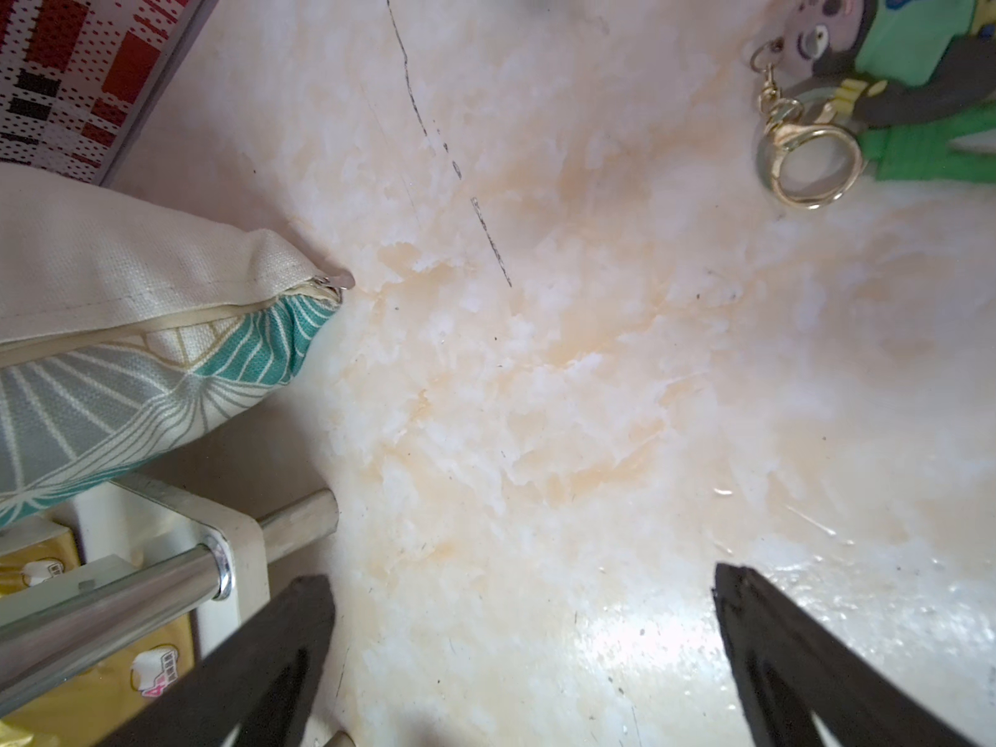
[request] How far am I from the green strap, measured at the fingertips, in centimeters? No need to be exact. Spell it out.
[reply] Fifteen centimetres
